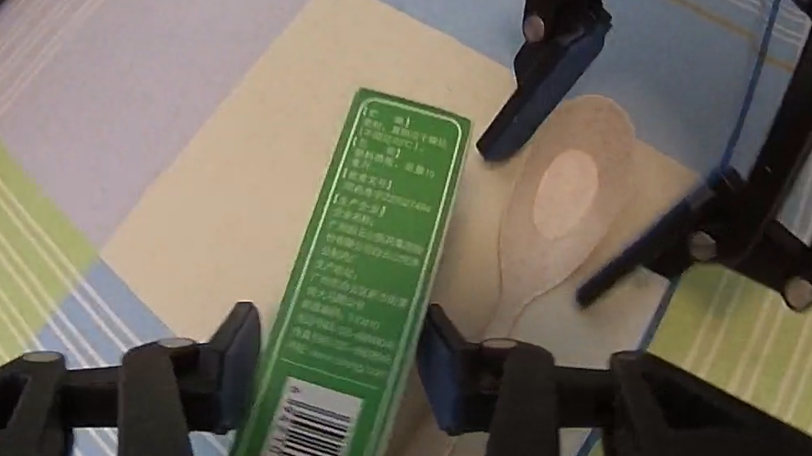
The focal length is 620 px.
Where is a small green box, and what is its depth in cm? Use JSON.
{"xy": [341, 351], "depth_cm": 11.8}
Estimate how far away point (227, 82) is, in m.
0.234
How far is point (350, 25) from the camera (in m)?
0.235
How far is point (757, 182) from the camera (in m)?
0.112
